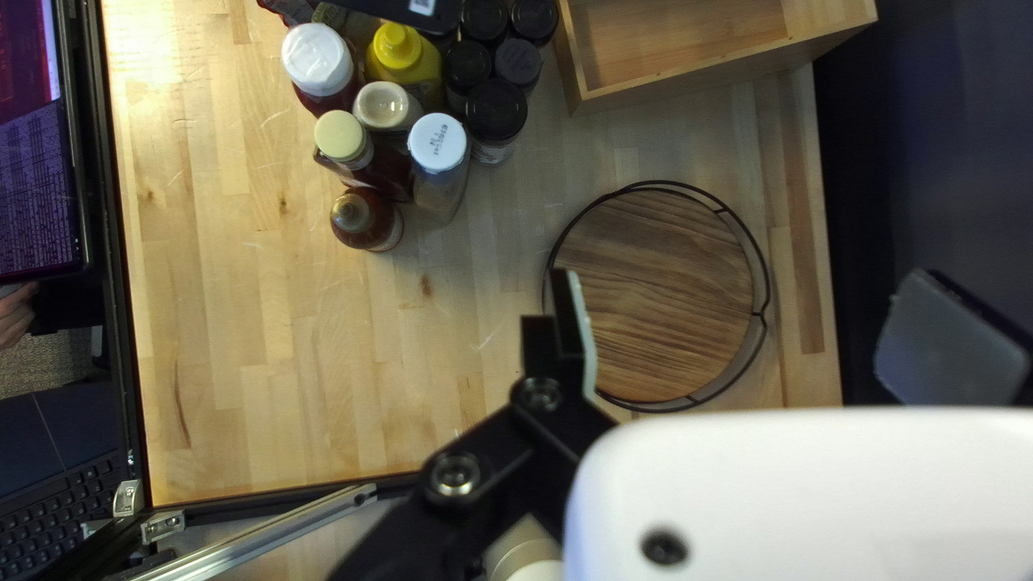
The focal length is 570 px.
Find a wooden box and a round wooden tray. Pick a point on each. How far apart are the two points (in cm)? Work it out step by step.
Wooden box: at (643, 49), depth ≈ 62.3 cm
Round wooden tray: at (651, 247), depth ≈ 60.7 cm
Difference in the image plane ≈ 21.9 cm
Depth difference = 62.3 − 60.7 = 1.6 cm
Straight-line distance = √(difference in the image plane² + depth difference²) = √(21.9² + 1.6²) = 22.0 cm
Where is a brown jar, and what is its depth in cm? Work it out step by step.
Position in the image: (367, 225)
Edges: (349, 246), (383, 199)
Size in pixels = √((383 − 349)² + (246 − 199)²) = 58 px
Real size ≈ 5.0 cm
Depth = focal length × real size ÷ size in pixels = 570 × 5.0 ÷ 58 = 49.1 cm
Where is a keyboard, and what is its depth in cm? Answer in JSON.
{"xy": [44, 515], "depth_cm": 75.2}
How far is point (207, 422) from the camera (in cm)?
59.7
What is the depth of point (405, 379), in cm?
61.3
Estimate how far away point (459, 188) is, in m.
0.494
